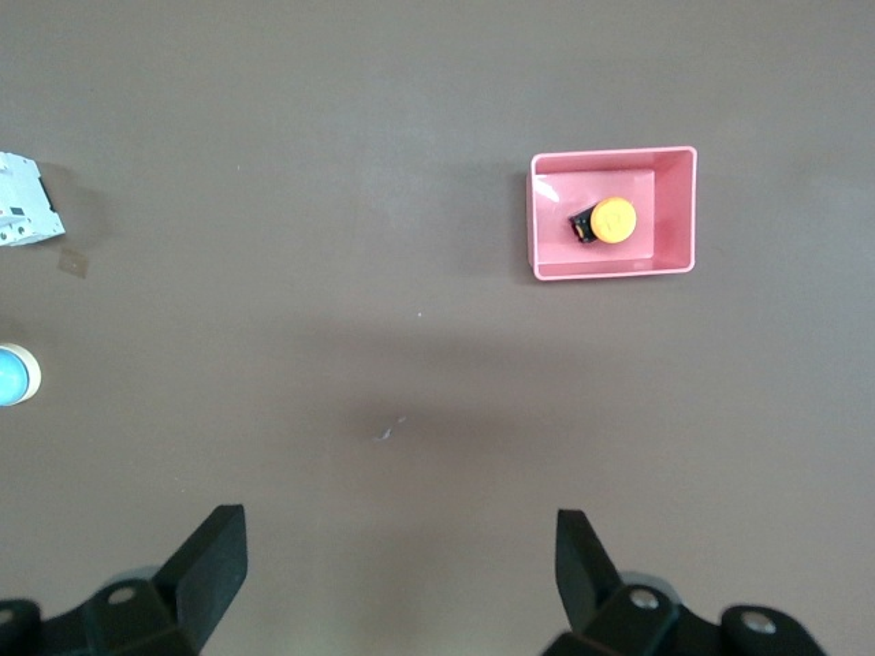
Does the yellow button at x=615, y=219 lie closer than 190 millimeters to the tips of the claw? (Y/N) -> N
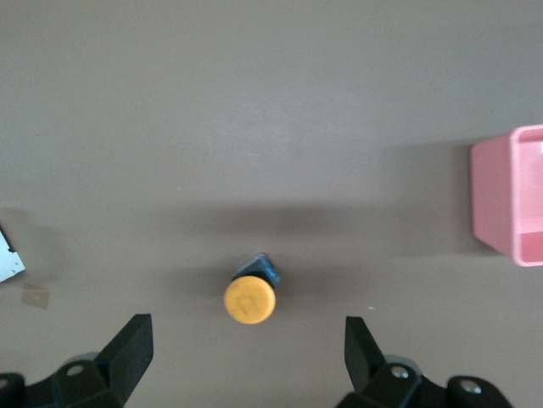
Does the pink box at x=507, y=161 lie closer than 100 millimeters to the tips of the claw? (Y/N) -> N
